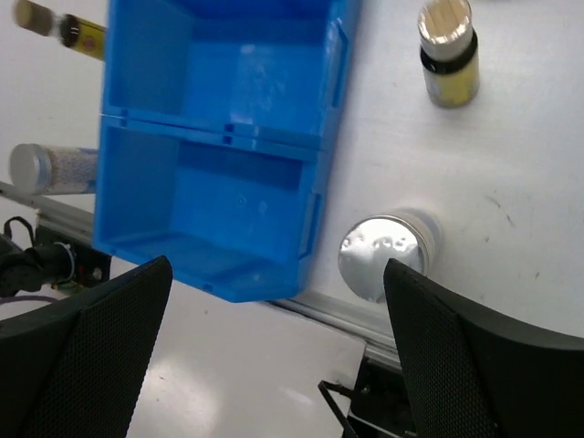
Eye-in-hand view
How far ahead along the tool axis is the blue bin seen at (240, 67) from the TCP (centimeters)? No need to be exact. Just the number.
34
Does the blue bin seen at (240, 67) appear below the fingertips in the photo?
no
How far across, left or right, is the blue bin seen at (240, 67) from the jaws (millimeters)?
left 59
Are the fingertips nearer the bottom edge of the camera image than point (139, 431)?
no
